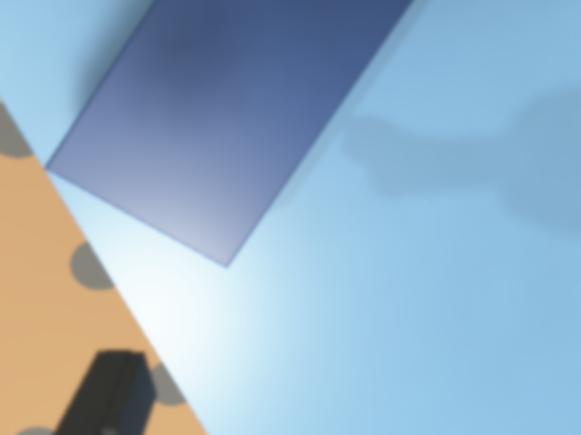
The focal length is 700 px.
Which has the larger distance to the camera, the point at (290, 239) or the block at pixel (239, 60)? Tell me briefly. The point at (290, 239), I'd say.
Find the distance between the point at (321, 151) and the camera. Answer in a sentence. The point at (321, 151) sits about 21 cm away.
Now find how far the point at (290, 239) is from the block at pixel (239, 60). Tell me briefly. Best guess: 7 cm.
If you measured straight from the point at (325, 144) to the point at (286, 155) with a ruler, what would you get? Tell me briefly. Estimated: 4 cm.
